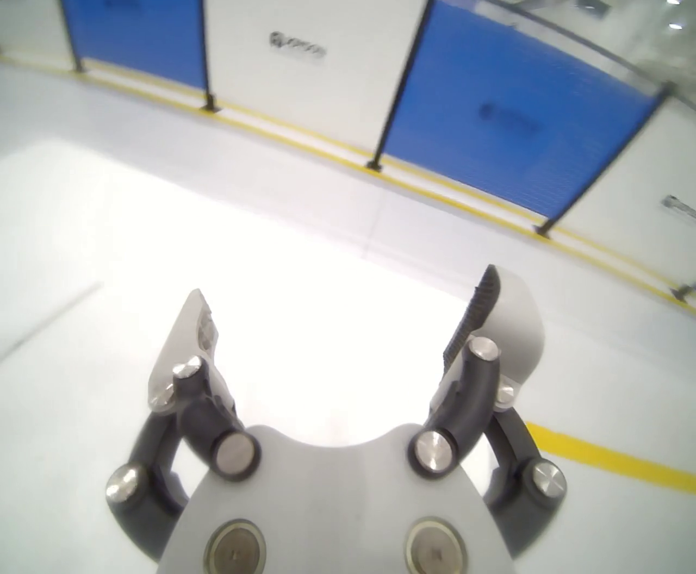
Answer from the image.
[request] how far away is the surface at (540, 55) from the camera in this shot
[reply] 1.358 m.
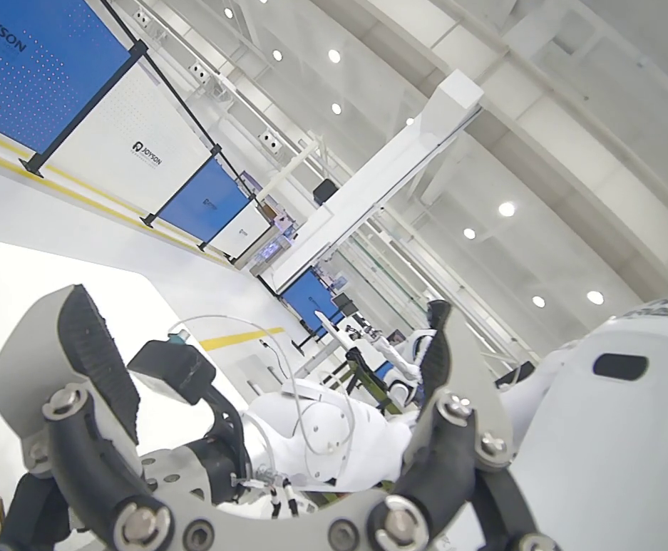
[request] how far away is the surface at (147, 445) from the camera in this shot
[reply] 0.431 m.
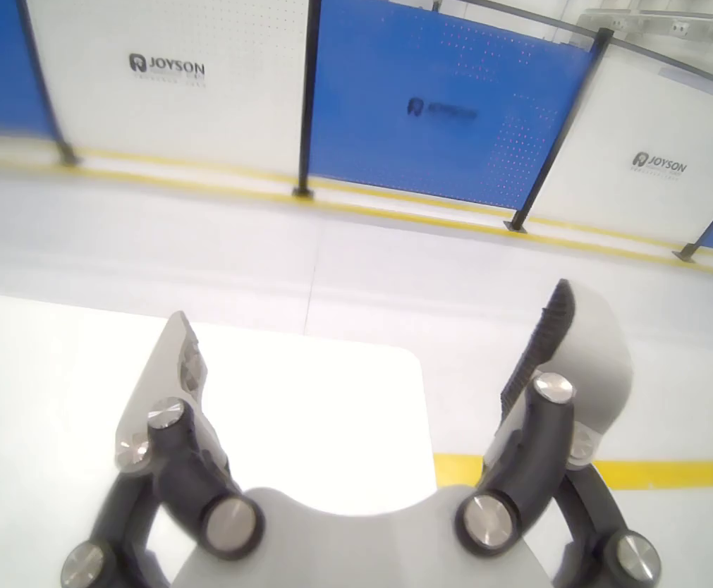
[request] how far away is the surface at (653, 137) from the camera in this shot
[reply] 1.849 m.
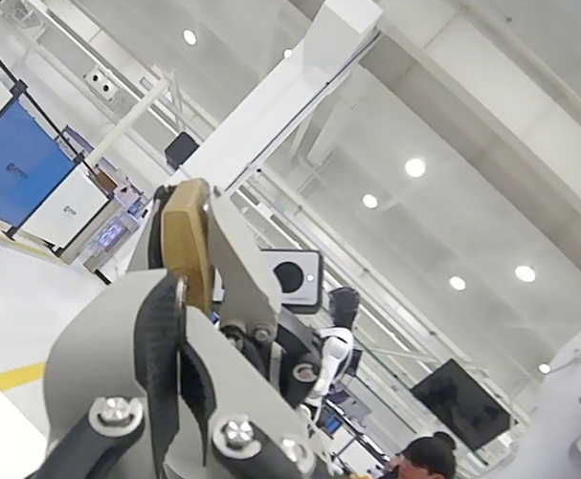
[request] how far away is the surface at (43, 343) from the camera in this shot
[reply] 2.729 m.
